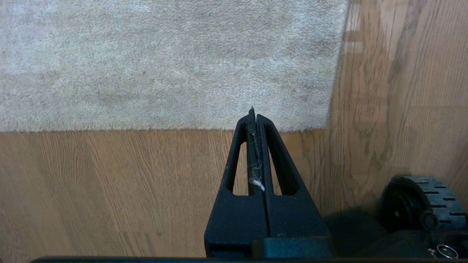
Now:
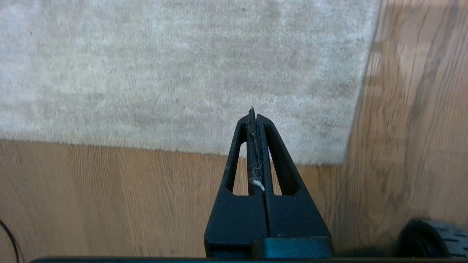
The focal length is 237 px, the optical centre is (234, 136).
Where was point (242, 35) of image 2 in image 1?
out of view
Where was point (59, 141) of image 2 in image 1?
[16, 130]
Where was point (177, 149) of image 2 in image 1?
[150, 127]
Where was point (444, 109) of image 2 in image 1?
[425, 62]
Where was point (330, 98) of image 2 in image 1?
[309, 57]
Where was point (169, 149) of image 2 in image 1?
[142, 128]
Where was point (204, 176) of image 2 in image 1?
[183, 153]
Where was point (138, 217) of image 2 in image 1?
[118, 203]
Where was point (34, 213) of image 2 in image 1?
[3, 211]
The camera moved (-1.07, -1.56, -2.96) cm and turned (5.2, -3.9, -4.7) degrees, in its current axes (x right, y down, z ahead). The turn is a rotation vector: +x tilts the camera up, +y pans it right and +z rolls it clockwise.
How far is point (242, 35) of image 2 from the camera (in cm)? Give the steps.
Same point in image 1: out of view, so can't triangulate
Depth by eye ≈ 42.2 cm
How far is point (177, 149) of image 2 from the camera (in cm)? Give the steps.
Same point in image 1: (150, 127)
Lens distortion: small
Corrected for the turn = (150, 127) rotated by (-5.2, 3.9, 4.7) degrees = (168, 142)
Parallax in x = 168 − 177 = -9 px, too small to triangulate
Depth by eye ≈ 51.5 cm
